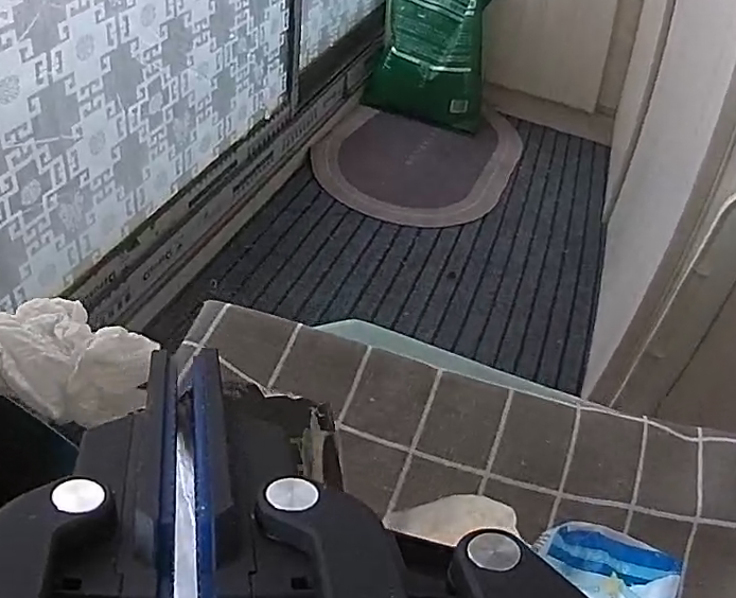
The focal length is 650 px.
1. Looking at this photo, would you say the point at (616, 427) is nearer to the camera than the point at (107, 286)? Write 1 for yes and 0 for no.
1
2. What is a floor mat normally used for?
It is used to cover the floor and catch dirt or moisture from feet.
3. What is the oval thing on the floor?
It is a small mat with a lighter border.
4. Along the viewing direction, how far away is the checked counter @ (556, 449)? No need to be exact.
about 258 mm
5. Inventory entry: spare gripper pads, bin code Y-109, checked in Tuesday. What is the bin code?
The bin code is Y-109.
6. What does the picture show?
A black gripper is held over a dark checked surface with a crumpled white bag and a blue and white packet nearby, while a green bag stands on an oval mat on the striped floor beyond, beside a patterned window.
